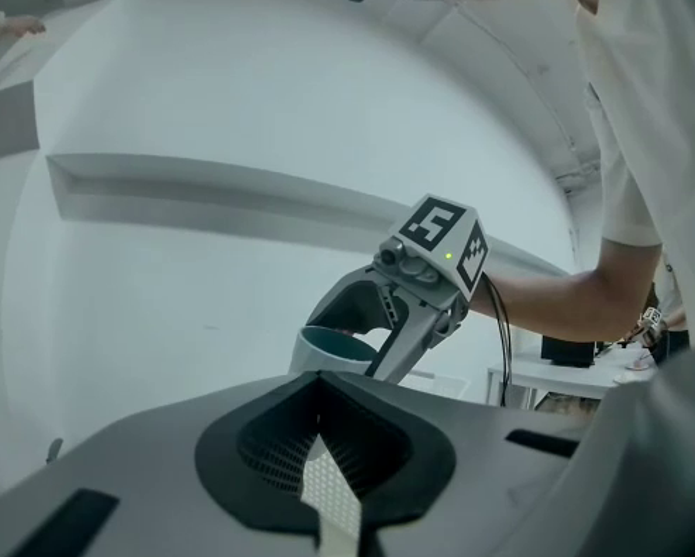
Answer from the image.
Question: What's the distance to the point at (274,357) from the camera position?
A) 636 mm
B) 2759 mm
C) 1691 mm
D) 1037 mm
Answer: A

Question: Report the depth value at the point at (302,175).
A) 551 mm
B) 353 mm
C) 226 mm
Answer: A

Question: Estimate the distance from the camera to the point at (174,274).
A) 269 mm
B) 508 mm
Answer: B

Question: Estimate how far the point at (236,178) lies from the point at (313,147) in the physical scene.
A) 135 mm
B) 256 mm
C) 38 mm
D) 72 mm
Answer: B

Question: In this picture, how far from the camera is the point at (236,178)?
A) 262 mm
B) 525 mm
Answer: B

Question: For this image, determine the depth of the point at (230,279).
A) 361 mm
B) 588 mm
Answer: B

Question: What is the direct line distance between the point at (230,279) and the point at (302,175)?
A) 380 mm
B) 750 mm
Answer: A

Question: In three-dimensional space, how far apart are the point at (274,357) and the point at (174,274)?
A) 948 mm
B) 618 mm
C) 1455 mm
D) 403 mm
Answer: D

